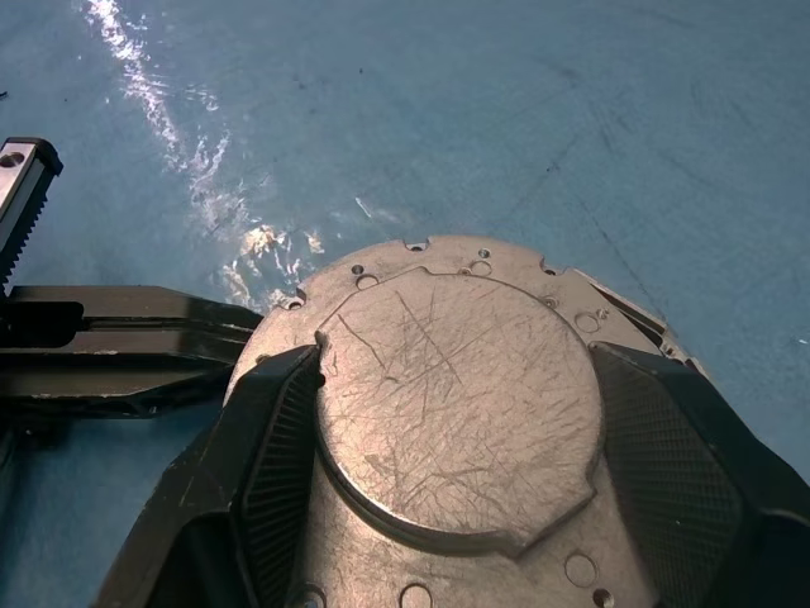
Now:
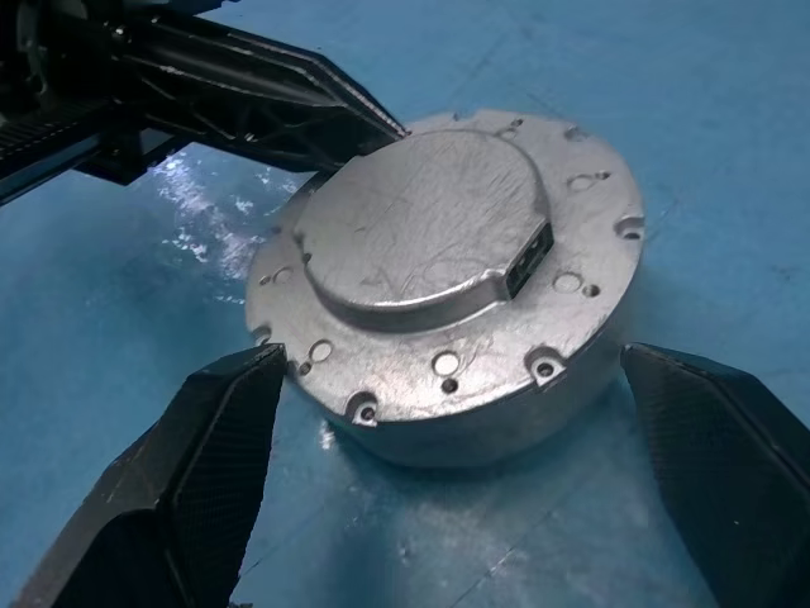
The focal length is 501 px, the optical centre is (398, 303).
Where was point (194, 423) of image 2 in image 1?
on the gripper
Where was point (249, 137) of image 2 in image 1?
moved
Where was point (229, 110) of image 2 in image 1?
moved
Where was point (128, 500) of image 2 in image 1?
on the gripper
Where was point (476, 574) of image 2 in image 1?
out of view
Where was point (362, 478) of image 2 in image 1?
out of view
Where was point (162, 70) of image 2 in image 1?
moved
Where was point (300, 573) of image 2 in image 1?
out of view
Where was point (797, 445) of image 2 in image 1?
on the gripper
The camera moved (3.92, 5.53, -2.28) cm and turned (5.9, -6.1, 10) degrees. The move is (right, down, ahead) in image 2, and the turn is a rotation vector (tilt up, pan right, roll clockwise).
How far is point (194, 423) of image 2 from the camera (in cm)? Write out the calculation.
Same point in image 1: it moves with the camera, so can't triangulate
Depth by eye ≈ 6.8 cm
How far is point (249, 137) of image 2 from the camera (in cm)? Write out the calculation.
Same point in image 1: it moved, so can't triangulate
Depth by eye ≈ 12.8 cm
